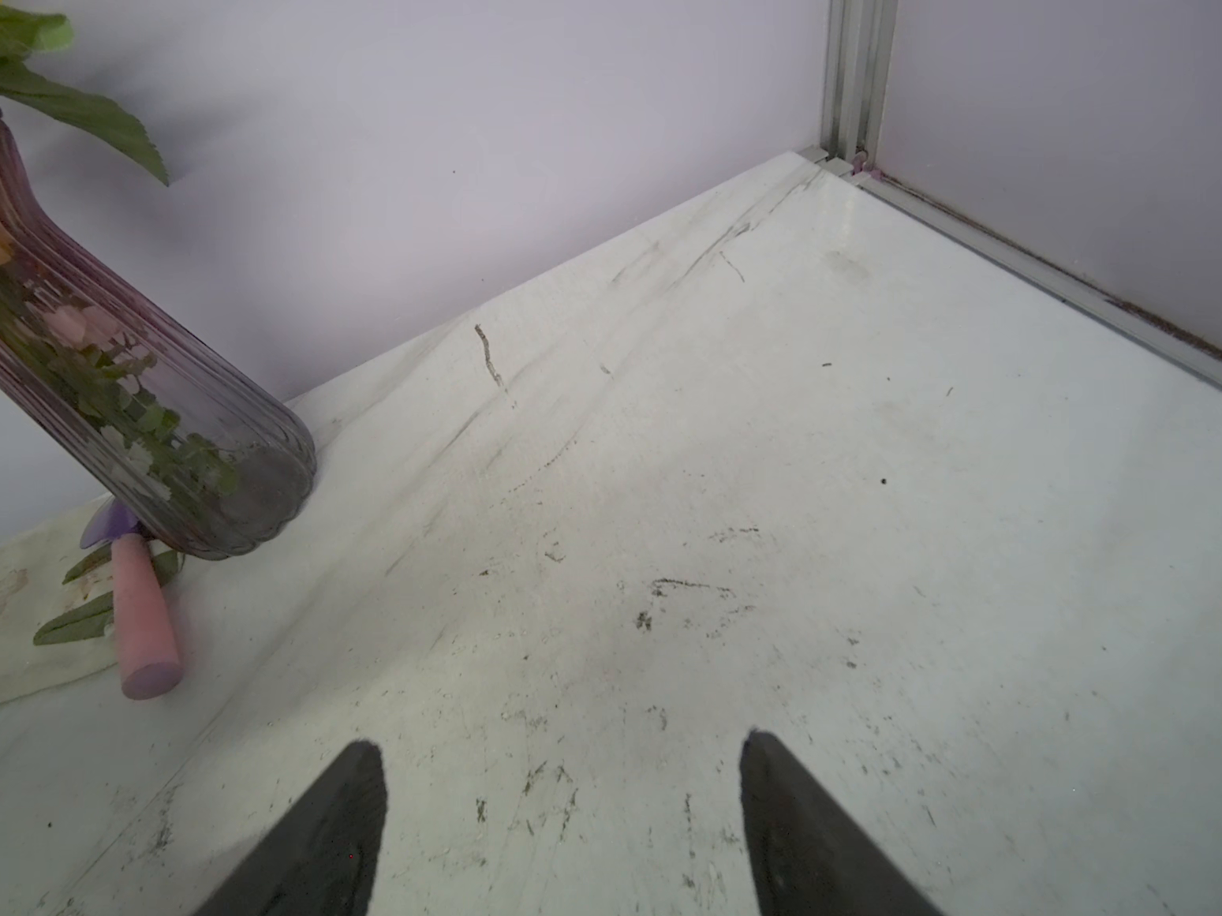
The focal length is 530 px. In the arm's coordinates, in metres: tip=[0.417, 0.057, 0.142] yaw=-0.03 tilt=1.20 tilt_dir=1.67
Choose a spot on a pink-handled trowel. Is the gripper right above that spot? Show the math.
Pink-handled trowel: pixel (151, 668)
Where the gripper would land: (667, 852)
Error right in the picture ≈ -0.249 m
Error up in the picture ≈ 0.082 m
Picture right, in the arm's axes = (cos(yaw), sin(yaw)) = (cos(-0.03), sin(-0.03)) = (1.000, -0.030)
Picture up, in the arm's axes = (-sin(yaw), cos(yaw)) = (0.030, 1.000)
Move = error right × picture right + error up × picture up = -0.249 × (1.000, -0.030) + 0.082 × (0.030, 1.000) = (-0.247, 0.089) m
Goal = tip + move = (0.417, 0.057) + (-0.247, 0.089) = (0.170, 0.146) m
Distance to move = √((-0.247)² + 0.089²) = 0.263 m
Lined up (within 0.02 m)? 0.263 ≥ 0.02, so no
